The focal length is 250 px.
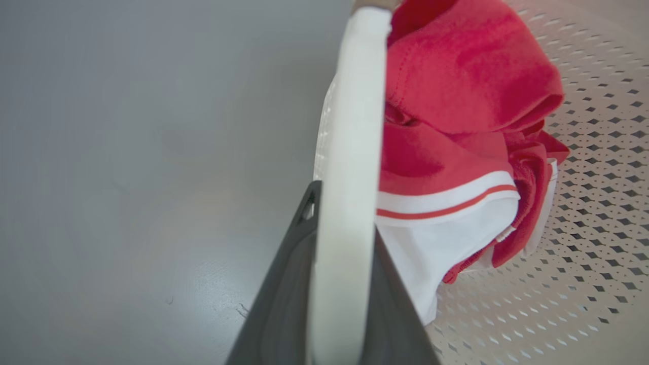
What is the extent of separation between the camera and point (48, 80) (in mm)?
181
